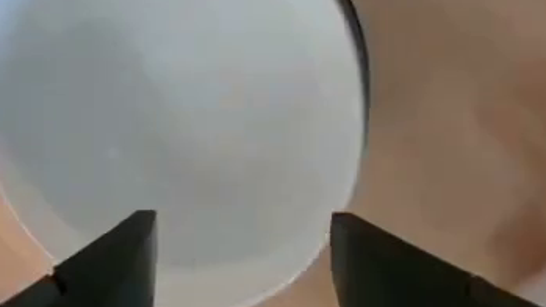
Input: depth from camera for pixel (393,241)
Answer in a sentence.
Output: From where the picture was taken, pixel (393,241) is about 0.091m away.
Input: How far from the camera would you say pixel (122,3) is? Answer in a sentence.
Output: Pixel (122,3) has a depth from the camera of 0.187m.
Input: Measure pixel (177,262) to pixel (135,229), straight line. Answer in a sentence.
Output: Between pixel (177,262) and pixel (135,229), the distance is 0.119m.
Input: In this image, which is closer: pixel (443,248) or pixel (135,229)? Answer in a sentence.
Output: Checking pixel (443,248) against pixel (135,229), the one with less depth is pixel (135,229).
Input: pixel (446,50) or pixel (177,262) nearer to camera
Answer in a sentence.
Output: From the camera's viewpoint, the closer of pixel (446,50) and pixel (177,262) is pixel (177,262).
